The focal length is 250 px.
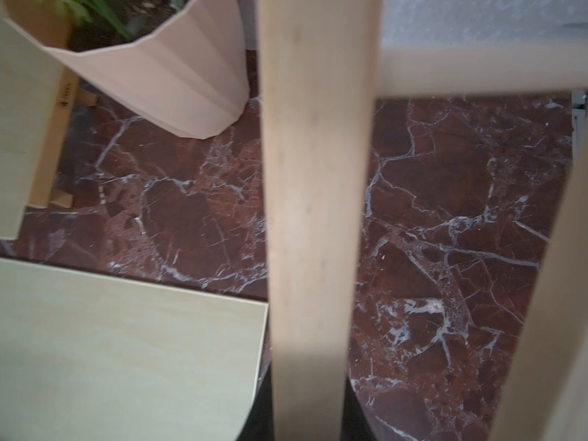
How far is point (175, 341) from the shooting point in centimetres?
33.6

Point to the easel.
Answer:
[314, 191]

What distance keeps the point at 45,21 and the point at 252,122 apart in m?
0.223

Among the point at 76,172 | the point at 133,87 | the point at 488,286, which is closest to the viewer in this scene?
the point at 133,87

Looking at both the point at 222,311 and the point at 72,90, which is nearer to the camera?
the point at 222,311

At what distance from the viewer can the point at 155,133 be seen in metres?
0.394

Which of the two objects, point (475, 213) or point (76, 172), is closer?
point (475, 213)

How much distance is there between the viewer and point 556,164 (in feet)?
1.086

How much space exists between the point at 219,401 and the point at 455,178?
42.1cm

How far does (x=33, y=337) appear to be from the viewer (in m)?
0.354

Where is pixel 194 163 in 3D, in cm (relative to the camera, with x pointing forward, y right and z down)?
(38.0, -14.8, -8.0)

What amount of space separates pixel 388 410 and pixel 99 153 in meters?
0.535

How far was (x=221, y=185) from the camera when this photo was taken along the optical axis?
0.371 meters

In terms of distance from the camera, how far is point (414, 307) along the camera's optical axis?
0.319m

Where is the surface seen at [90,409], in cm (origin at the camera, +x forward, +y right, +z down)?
(33.1, -26.4, 23.0)

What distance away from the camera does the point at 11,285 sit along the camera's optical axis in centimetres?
36.9

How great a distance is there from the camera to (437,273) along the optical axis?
1.059 feet

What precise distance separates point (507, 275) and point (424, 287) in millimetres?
110
